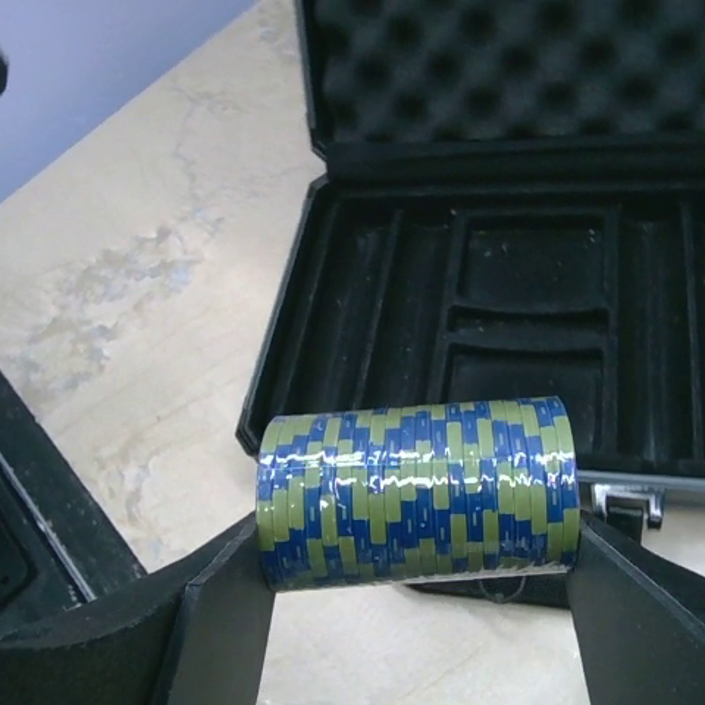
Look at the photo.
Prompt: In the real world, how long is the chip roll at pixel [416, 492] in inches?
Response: roughly 2.6 inches

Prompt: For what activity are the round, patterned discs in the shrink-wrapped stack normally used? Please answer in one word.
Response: Poker

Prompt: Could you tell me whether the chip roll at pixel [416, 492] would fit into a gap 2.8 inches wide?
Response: yes

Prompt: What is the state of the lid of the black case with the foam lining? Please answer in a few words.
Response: The lid is open.

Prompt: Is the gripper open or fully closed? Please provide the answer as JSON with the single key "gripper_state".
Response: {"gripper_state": "open"}

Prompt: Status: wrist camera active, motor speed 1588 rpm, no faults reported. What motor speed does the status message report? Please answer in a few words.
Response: 1588 rpm

